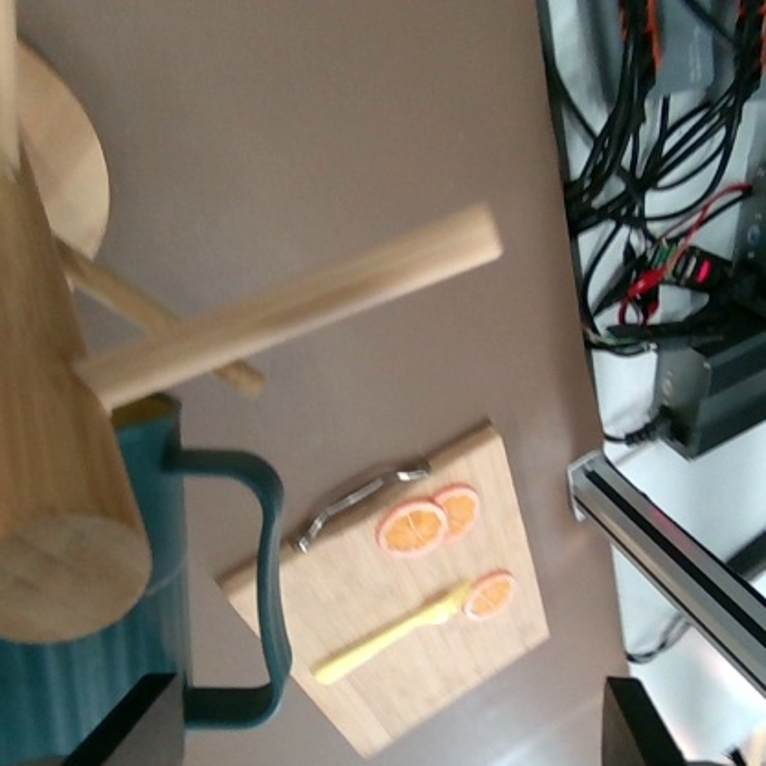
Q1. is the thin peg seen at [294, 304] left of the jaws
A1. Yes.

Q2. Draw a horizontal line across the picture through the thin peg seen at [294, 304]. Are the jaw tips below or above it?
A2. Below.

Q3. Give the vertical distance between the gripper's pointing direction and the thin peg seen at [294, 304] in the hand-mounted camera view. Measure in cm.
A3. up: 9.1

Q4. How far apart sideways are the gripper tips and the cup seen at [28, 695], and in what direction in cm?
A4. left: 8.1

